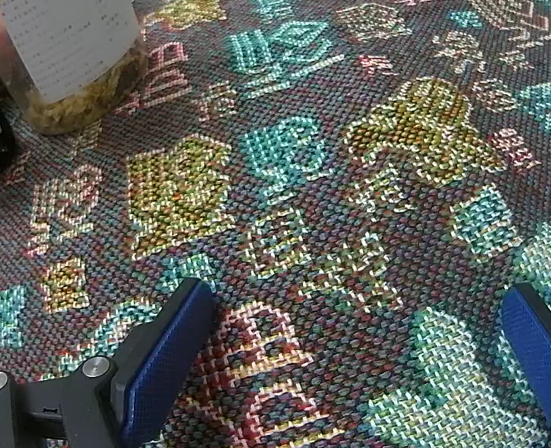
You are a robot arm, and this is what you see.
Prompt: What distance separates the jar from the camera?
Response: The jar sits about 12.7cm away.

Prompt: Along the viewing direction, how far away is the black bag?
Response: I don't see any black bag in this image.

